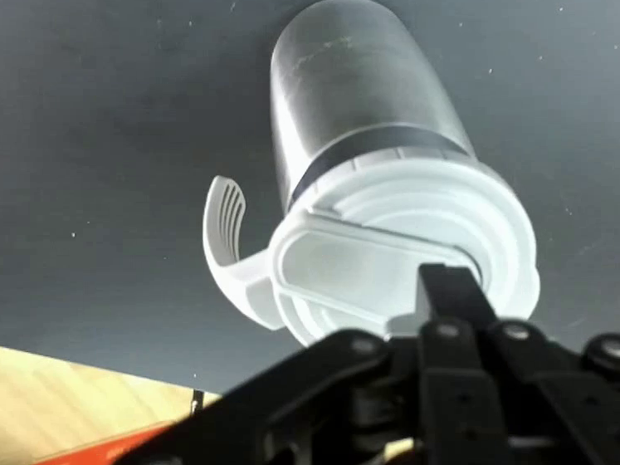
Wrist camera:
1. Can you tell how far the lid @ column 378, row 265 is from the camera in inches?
7.9 in
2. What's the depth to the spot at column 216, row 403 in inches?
4.0 in
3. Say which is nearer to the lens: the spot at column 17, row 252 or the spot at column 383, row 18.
The spot at column 383, row 18
